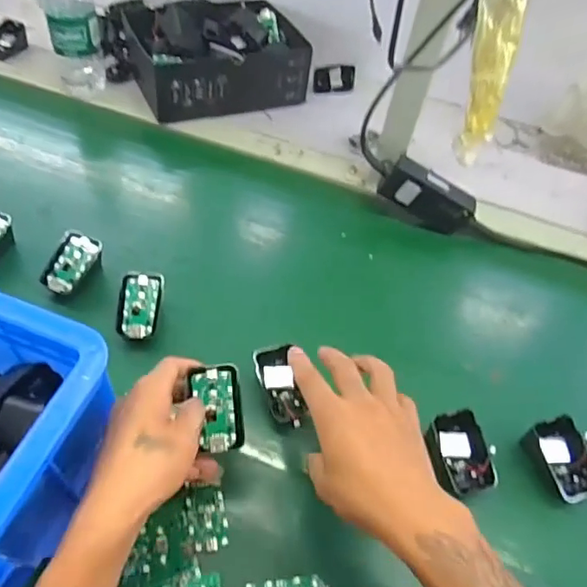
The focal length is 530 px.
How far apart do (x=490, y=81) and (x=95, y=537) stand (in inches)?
12.27

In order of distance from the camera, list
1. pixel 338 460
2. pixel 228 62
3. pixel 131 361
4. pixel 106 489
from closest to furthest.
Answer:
1. pixel 106 489
2. pixel 338 460
3. pixel 131 361
4. pixel 228 62

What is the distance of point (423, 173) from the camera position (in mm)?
651

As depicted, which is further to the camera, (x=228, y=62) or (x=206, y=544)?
(x=228, y=62)

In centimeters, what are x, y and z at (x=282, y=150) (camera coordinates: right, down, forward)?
(-1.6, -20.7, 76.6)

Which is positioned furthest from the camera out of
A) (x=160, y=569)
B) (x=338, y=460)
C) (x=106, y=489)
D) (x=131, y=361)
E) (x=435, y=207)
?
(x=435, y=207)

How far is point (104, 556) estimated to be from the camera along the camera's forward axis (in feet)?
1.002

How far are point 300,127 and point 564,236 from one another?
0.400 metres

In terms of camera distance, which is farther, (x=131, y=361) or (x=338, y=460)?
(x=131, y=361)

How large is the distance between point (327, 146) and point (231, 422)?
481mm

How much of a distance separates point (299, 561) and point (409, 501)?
0.141 metres

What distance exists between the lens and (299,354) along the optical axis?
0.451 m

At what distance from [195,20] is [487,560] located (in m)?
0.812

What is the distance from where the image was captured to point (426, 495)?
340 mm

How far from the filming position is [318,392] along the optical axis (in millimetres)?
400

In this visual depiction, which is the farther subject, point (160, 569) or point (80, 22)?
point (80, 22)

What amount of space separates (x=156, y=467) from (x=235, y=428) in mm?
95

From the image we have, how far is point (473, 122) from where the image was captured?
0.751ft

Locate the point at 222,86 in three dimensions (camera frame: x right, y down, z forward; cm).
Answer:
(-10.4, -29.9, 76.1)

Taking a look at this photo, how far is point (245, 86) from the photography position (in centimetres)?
77.8

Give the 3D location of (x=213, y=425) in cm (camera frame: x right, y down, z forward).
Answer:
(-6.4, 10.5, 42.1)

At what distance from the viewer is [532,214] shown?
77.8cm

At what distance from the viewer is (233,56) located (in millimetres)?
746
